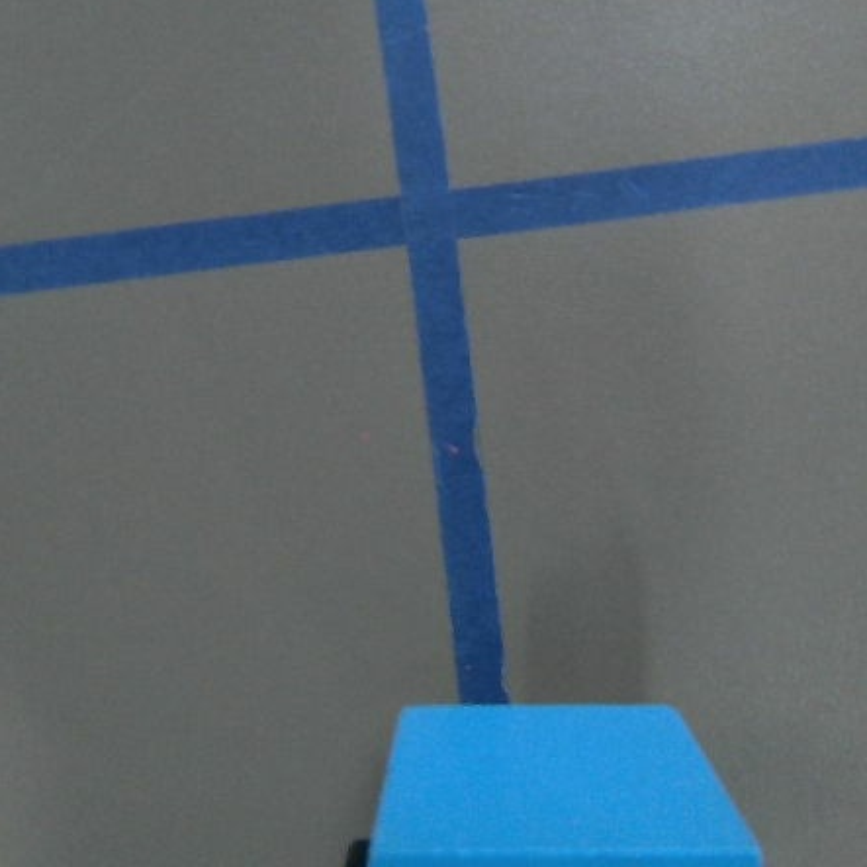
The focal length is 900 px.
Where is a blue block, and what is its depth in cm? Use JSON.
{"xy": [492, 783], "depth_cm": 12.4}
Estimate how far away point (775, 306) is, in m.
0.181
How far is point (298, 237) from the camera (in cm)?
18.4
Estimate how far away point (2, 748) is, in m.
0.185
